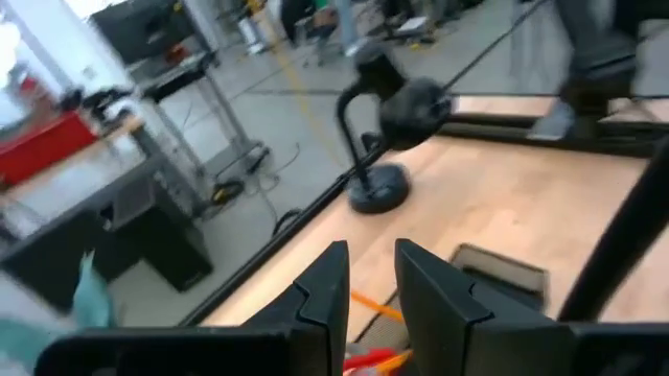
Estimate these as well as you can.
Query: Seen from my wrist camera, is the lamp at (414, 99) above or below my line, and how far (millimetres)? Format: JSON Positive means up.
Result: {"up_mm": 13}
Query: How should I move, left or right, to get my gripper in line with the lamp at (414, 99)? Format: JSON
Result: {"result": "right"}
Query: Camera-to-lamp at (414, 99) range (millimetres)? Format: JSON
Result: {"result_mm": 495}
